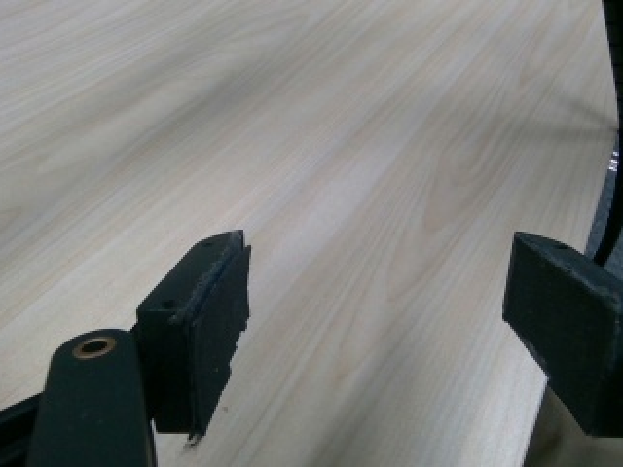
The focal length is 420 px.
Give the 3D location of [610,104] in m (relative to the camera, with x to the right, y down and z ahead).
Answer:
(0.198, -0.086, 0.265)

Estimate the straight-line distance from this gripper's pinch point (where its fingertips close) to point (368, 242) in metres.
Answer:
0.09

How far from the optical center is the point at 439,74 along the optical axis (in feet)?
0.92

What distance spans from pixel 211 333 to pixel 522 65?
306 millimetres

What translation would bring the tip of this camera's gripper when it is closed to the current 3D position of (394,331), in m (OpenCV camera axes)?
(0.016, 0.032, 0.057)

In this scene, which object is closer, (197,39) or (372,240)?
(372,240)

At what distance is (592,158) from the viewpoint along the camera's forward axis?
0.765 feet

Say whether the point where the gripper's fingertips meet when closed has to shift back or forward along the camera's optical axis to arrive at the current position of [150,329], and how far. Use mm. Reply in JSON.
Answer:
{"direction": "back", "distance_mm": 42}

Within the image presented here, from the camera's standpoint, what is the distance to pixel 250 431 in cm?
14.8

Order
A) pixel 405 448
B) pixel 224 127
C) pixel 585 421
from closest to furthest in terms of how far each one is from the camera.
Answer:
pixel 585 421 < pixel 405 448 < pixel 224 127

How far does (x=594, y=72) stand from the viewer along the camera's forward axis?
287 mm

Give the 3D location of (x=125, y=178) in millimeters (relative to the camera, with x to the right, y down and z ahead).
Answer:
(-94, -28, 220)

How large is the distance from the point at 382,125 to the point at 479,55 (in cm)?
11.5

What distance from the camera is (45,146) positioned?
0.23 metres

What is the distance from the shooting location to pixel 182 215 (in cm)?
20.6

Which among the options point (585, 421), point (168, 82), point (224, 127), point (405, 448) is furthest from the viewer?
point (168, 82)

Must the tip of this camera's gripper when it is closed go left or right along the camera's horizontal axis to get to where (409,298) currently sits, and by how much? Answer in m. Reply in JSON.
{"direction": "right", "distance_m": 0.025}

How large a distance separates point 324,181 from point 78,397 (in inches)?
6.79

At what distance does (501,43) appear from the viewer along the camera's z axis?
30.9 cm

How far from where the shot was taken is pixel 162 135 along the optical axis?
240 mm

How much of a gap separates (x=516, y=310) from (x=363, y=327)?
0.08m

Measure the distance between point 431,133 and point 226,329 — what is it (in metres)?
0.20

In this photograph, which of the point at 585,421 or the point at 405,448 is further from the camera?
the point at 405,448

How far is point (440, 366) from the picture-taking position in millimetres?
161

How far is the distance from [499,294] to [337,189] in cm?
9.2

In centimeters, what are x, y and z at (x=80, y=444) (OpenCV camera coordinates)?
(-2.7, 2.5, 5.2)
